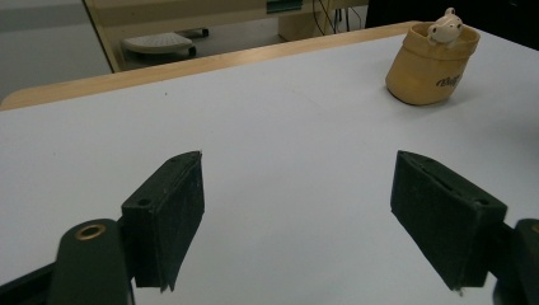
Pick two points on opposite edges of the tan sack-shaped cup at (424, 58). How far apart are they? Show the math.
Physical span ≈ 7.8 cm
Endpoints: (401, 47), (462, 77)
Span in pixels = √((462 - 401)² + (77 - 47)²) = 68 px
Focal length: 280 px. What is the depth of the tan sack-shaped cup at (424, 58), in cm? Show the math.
Distance = focal length × physical span / span in pixels = 280 × 7.8 / 68 = 32.1 cm
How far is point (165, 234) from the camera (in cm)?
6.9
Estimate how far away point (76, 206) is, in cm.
22.6
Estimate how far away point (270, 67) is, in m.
0.408
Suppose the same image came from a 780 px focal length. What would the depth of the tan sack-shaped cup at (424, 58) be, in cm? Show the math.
Distance = focal length × physical span / span in pixels = 780 × 7.8 / 68 = 89.5 cm
